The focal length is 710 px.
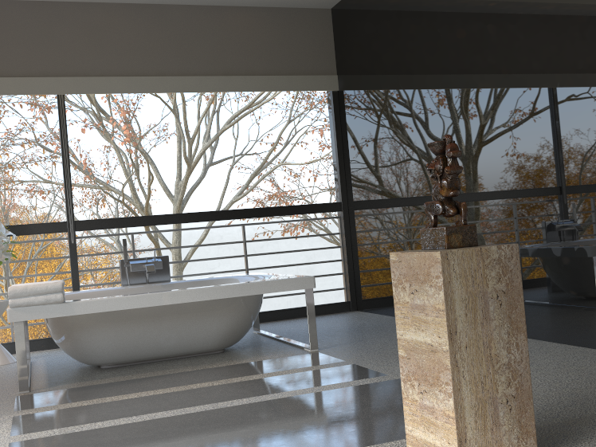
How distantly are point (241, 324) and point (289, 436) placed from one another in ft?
7.22

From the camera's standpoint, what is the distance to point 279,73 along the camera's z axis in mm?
6788

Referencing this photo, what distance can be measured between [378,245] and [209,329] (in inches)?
85.4

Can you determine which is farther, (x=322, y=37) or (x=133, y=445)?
(x=322, y=37)

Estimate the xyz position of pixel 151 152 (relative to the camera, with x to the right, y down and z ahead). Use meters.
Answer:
(-1.69, -0.82, 8.10)

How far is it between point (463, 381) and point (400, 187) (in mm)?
3908

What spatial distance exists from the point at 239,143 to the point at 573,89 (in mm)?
5072

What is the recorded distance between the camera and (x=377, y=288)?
6.53 meters

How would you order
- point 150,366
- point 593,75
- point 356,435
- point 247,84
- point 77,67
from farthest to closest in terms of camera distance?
point 247,84, point 77,67, point 150,366, point 593,75, point 356,435

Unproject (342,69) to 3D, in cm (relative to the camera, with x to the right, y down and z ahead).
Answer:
(43, -149, 688)

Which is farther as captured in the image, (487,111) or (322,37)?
(322,37)

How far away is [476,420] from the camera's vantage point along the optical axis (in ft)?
7.16

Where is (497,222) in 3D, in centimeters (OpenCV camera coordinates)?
(134, -1, 479)

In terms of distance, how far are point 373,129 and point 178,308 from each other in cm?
265

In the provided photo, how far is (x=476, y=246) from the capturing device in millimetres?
2323

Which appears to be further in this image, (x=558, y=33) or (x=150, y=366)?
(x=150, y=366)

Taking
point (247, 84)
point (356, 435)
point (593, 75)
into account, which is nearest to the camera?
point (356, 435)

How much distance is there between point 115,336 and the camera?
4575 mm

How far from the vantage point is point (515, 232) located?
15.1 ft

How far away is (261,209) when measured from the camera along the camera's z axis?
6.69 meters

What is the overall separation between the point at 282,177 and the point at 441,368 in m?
6.69

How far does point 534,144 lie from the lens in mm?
4389

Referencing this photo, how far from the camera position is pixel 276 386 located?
374cm
